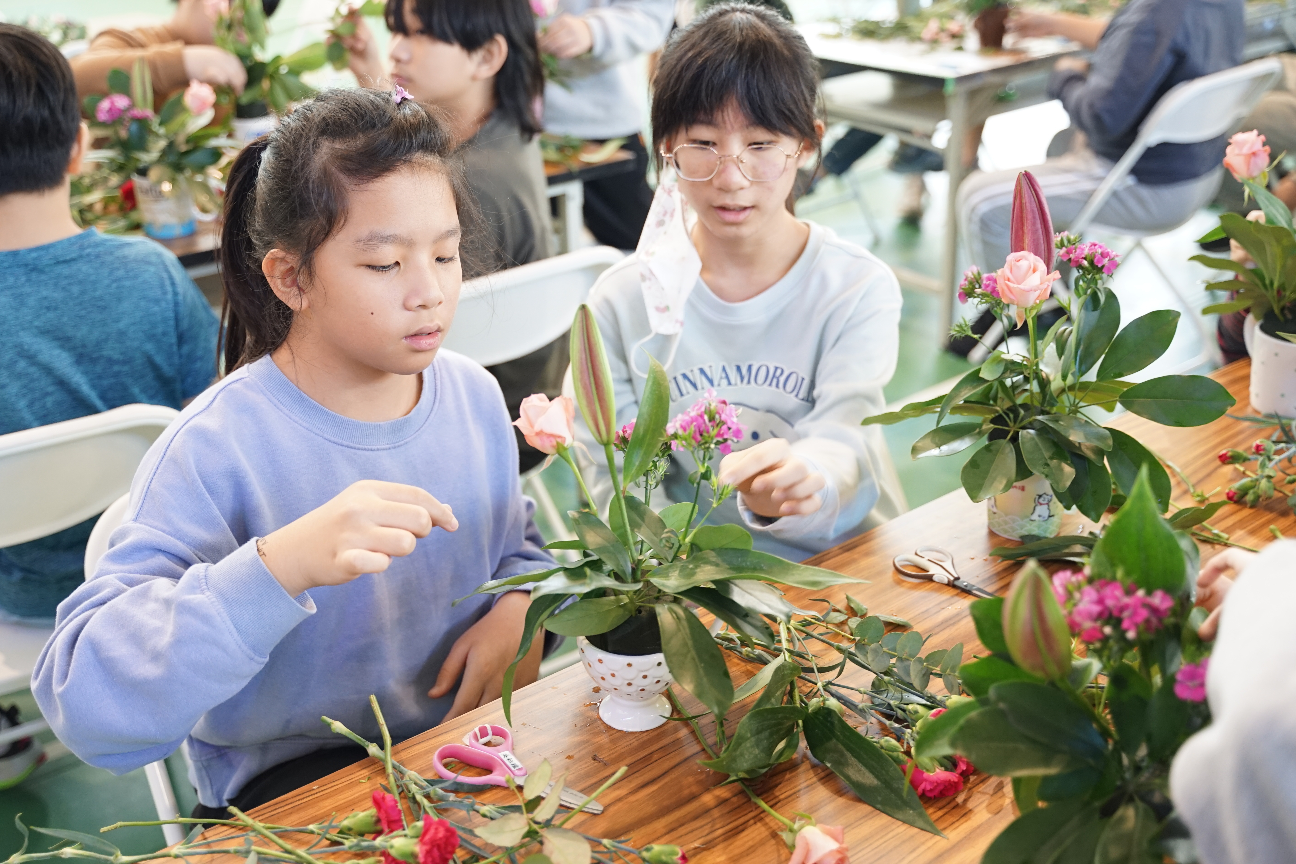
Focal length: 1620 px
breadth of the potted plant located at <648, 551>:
1ft
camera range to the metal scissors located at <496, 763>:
4ft
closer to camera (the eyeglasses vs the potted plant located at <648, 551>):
The potted plant
